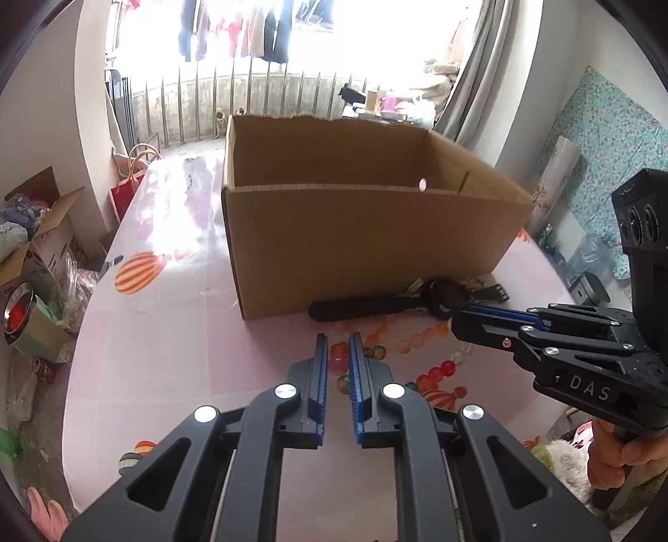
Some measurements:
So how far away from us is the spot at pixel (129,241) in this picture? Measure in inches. 8.8 in
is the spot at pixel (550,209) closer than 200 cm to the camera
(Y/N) Y
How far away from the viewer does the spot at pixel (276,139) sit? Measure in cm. 29.6 cm
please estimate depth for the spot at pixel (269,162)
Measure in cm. 31.5 cm
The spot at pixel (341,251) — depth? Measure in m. 0.162 m
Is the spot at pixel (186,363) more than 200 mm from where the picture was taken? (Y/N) N
